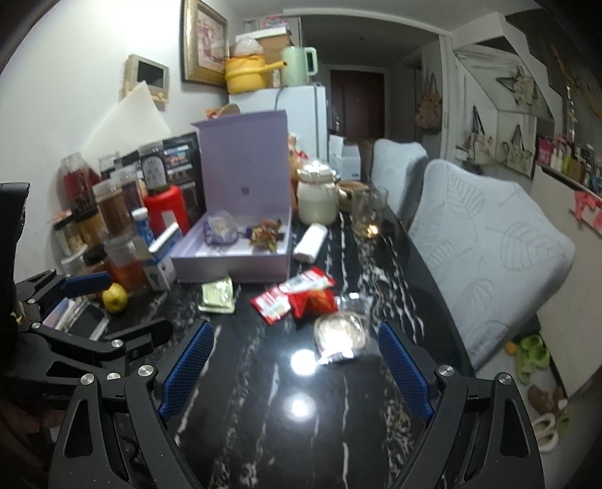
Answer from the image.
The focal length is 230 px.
Prompt: How far off is the spot at column 271, row 128 from whoever took this picture?
Response: 481 mm

Prompt: What is the distance between the camera and the spot at column 331, row 357?
Response: 259 mm

Prompt: Next: the spot at column 337, row 100 or the spot at column 416, row 237, which is closer to the camera?
Response: the spot at column 416, row 237

Prompt: distance the spot at column 407, row 172 and the spot at column 331, row 357
Response: 576 mm

Prompt: How far is the spot at column 416, row 237 from the spot at column 337, row 100?
Response: 3708 mm

Prompt: Which is closest to the camera between the spot at column 407, row 172 and the spot at column 471, row 201?
Response: the spot at column 471, row 201

Prompt: Depth to the spot at column 411, row 395, please.
Response: 69 mm

